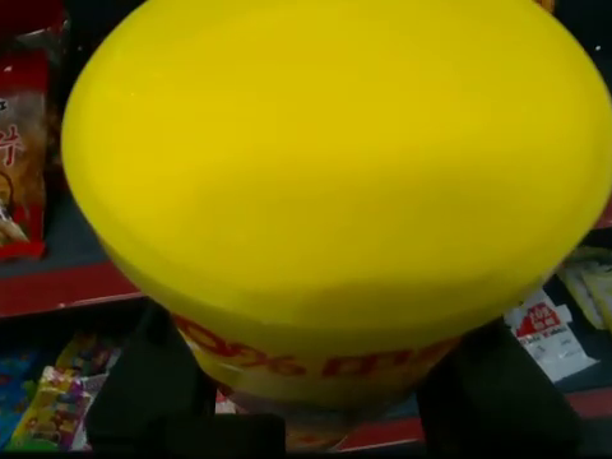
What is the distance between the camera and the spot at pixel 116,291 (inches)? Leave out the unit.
15.5

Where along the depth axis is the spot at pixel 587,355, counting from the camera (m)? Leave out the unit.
0.716

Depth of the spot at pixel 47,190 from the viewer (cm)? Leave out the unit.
49.0

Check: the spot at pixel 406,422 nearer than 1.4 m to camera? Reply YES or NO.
YES

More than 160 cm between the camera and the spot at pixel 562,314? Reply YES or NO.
NO

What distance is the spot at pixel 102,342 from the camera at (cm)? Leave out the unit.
82.0

